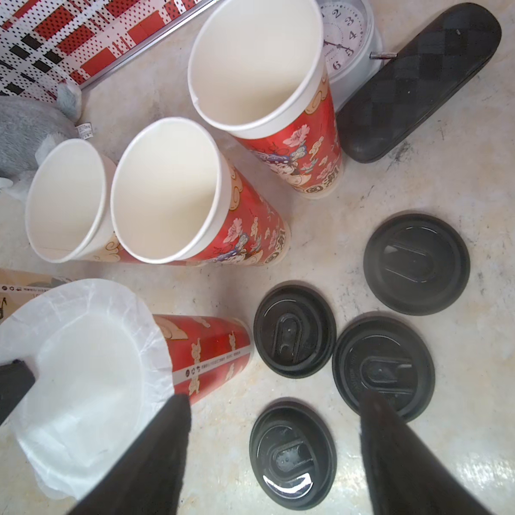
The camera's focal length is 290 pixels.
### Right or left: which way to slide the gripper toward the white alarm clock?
Right

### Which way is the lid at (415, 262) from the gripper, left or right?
Right

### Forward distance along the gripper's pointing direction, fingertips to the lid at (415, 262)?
Roughly 17.0 cm

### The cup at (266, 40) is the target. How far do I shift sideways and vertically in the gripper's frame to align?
0.5 cm left / 12.0 cm up

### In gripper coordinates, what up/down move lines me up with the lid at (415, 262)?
3.6 cm down

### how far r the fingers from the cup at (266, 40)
Roughly 20.5 cm

